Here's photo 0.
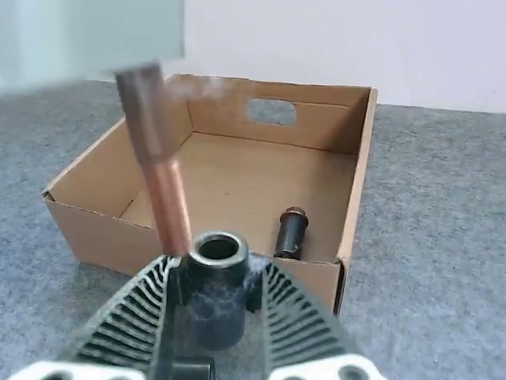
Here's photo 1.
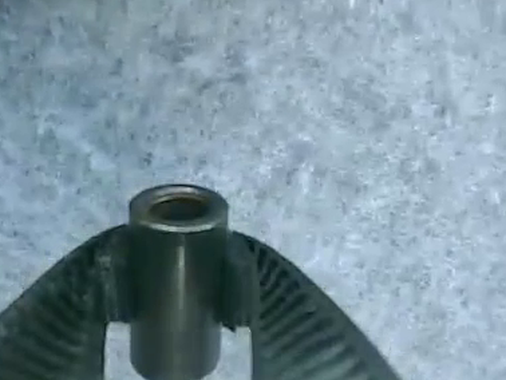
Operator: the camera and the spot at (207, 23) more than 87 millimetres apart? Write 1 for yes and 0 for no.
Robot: 1
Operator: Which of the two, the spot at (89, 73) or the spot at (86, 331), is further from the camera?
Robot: the spot at (89, 73)
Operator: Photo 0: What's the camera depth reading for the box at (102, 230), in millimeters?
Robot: 236 millimetres
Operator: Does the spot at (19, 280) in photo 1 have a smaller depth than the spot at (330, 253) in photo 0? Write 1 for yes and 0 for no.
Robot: 1
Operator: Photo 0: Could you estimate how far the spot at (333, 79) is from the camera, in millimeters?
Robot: 414 millimetres
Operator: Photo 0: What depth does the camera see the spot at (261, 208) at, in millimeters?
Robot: 304 millimetres
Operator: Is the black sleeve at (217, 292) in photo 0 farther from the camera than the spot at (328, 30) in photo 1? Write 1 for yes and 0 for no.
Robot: 0
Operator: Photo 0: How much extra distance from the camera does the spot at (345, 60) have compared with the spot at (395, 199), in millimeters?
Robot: 95 millimetres
